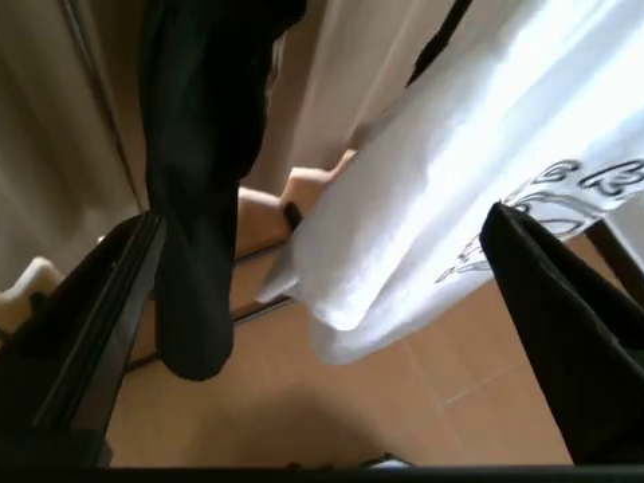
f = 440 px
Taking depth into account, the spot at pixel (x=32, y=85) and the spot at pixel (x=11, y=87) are 3.0 cm apart.
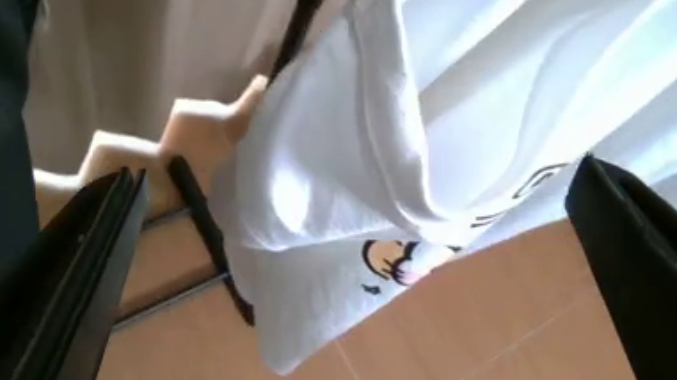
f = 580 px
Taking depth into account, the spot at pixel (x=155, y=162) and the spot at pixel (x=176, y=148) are 5.8 cm apart.
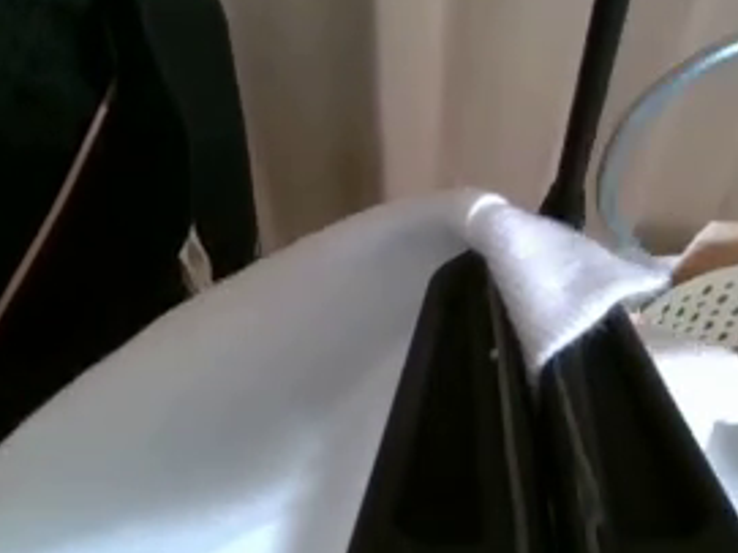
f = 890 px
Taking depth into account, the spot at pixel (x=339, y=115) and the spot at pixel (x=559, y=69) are 22.8 cm apart.
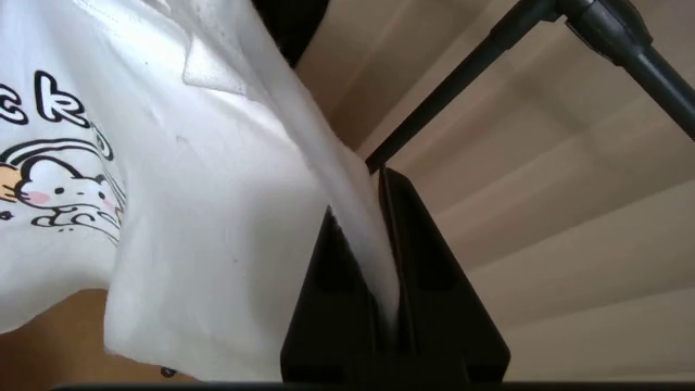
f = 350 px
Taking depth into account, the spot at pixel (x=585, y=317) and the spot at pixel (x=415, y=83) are 59.9 cm apart.
